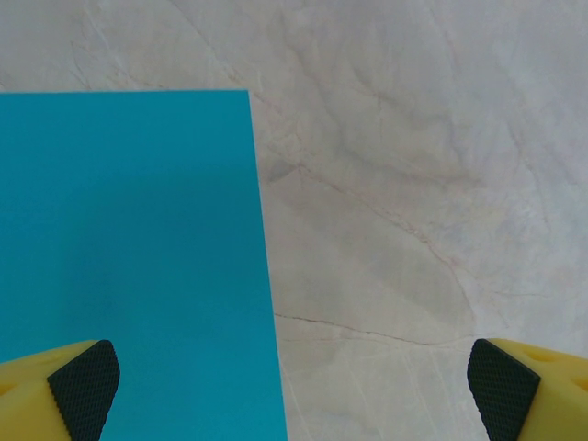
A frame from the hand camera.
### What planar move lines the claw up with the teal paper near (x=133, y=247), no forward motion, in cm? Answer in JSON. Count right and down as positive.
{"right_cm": -4.8, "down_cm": -1.7}

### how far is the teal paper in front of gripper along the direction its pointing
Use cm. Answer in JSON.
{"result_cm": 2.7}

